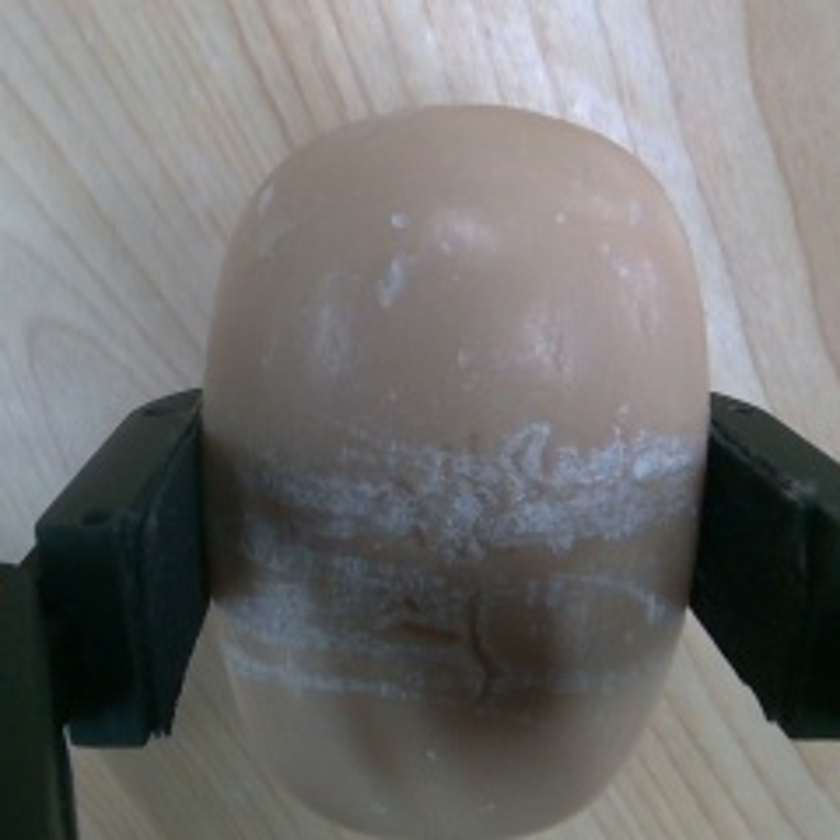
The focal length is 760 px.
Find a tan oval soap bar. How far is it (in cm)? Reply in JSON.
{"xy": [456, 439], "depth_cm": 7.1}
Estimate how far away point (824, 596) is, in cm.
7.1
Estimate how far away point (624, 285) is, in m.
0.07
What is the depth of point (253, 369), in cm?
7.6
